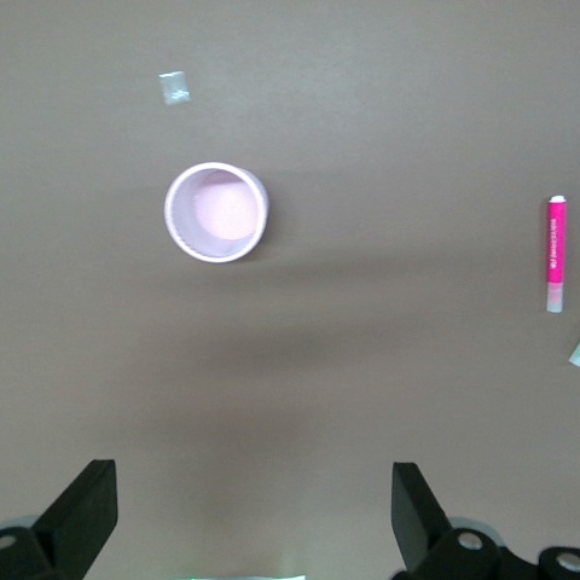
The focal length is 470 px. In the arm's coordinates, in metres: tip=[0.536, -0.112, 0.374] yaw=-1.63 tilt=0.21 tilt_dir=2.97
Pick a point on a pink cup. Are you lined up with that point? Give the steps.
Pink cup: pixel (215, 212)
Going straight down, the gripper lands at: (283, 253)
Offset right in the picture ≈ -0.073 m
Offset up in the picture ≈ 0.047 m
Picture right, in the arm's axes = (cos(yaw), sin(yaw)) = (cos(-1.63), sin(-1.63)) = (-0.059, -0.998)
Picture up, in the arm's axes = (-sin(yaw), cos(yaw)) = (0.998, -0.059)
Move = offset right × picture right + offset up × picture up = -0.073 × (-0.059, -0.998) + 0.047 × (0.998, -0.059) = (0.051, 0.070) m
Goal = tip + move = (0.536, -0.112) + (0.051, 0.070) = (0.587, -0.042) m
Distance to move = √(0.051² + 0.070²) = 0.087 m
Lined up (within 0.02 m)? 0.087 ≥ 0.02, so no
